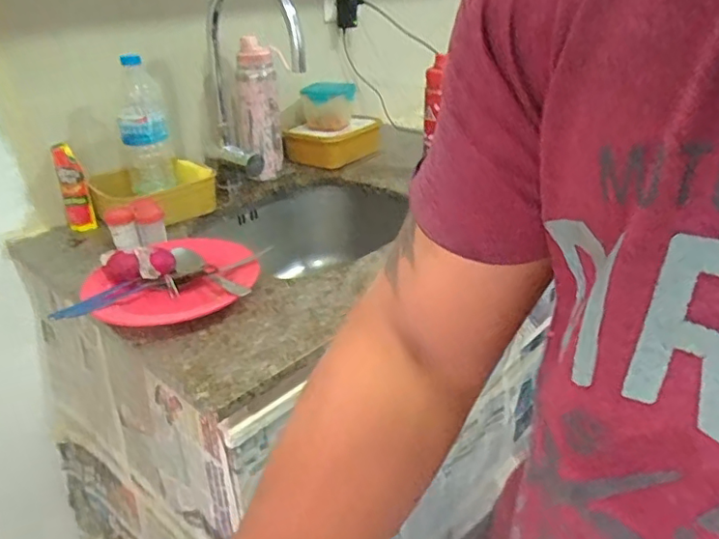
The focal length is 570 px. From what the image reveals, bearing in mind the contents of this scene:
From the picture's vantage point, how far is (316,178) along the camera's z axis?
3.736ft

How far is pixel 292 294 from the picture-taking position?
719 mm

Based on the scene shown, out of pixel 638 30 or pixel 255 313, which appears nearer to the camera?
pixel 638 30

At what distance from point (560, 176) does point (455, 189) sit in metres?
0.06

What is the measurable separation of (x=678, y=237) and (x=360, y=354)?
19.7cm

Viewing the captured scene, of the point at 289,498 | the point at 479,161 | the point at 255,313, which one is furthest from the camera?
the point at 255,313

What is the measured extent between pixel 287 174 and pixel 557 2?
3.174 feet

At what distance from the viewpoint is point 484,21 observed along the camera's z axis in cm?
23.3

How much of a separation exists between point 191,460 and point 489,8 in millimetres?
623

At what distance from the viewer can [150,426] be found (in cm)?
74.4

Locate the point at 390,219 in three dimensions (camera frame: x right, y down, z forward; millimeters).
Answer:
(58, -95, 1085)

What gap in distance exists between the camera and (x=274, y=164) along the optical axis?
1.12 m

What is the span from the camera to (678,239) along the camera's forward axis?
188 mm

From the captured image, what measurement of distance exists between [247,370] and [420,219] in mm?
357

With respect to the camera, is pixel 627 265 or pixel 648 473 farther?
pixel 648 473

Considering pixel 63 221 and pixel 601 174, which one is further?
pixel 63 221

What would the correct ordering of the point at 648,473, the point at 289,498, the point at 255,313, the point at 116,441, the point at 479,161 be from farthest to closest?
the point at 116,441 → the point at 255,313 → the point at 289,498 → the point at 479,161 → the point at 648,473

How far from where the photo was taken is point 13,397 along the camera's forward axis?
106.0 centimetres

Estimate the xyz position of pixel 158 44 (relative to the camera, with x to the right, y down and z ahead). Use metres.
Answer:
(-0.377, -0.421, 1.027)

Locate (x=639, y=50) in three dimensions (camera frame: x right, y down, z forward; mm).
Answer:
(89, -70, 185)

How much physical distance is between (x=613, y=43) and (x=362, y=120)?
108.1 centimetres

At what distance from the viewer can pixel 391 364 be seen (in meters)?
0.34

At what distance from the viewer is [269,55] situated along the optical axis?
1.03 metres
